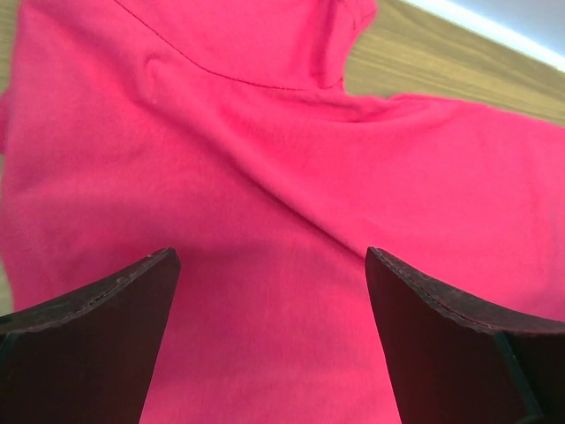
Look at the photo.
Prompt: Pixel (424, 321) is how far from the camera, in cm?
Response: 8.9

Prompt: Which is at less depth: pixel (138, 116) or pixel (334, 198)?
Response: pixel (138, 116)

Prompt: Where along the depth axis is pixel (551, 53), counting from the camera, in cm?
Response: 30.4

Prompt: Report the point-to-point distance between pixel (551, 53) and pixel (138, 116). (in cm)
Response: 35.0

